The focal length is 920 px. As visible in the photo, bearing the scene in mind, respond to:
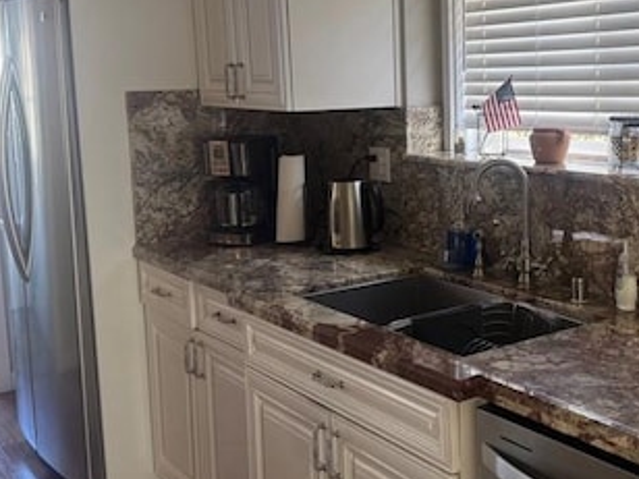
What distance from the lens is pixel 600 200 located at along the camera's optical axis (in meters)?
2.25

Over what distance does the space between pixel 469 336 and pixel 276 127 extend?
5.06 ft

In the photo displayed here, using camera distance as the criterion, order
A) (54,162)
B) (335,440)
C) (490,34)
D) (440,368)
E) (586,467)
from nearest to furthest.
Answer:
(586,467) → (440,368) → (335,440) → (490,34) → (54,162)

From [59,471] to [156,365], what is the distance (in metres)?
0.67

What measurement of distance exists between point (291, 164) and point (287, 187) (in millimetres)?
82

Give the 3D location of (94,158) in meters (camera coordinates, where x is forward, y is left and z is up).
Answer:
(3.30, 0.76, 0.28)

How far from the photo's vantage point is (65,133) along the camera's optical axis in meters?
3.29

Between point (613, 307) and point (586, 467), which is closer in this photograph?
point (586, 467)

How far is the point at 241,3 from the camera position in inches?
123

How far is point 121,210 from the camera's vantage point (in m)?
3.38

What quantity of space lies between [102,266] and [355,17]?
125 centimetres

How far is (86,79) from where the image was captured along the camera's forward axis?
10.7ft

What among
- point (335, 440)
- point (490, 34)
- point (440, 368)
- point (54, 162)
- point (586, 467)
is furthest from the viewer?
point (54, 162)

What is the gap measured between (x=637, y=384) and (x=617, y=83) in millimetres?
1067

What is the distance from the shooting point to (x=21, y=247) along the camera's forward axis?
12.1 feet

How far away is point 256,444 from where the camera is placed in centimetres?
263

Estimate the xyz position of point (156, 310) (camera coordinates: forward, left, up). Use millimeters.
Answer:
(3318, 554, -242)

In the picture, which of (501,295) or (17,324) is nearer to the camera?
(501,295)

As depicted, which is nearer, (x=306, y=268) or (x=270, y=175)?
(x=306, y=268)

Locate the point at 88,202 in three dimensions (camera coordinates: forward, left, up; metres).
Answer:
(3.31, 0.78, 0.13)

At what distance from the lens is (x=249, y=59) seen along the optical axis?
312 cm

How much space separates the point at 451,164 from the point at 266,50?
71 cm

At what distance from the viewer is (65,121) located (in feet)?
10.7
